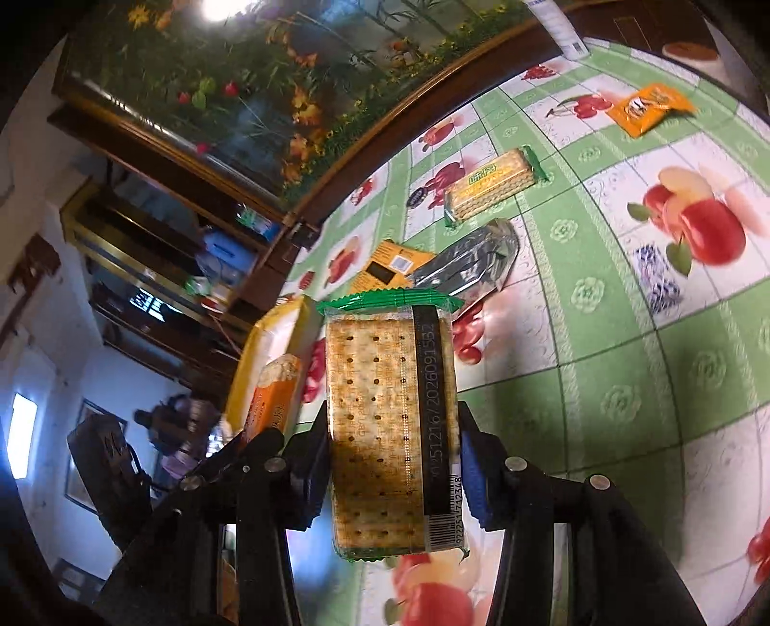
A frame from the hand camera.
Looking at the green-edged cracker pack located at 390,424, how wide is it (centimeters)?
4.4 centimeters.
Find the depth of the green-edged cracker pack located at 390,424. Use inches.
3.9 inches.
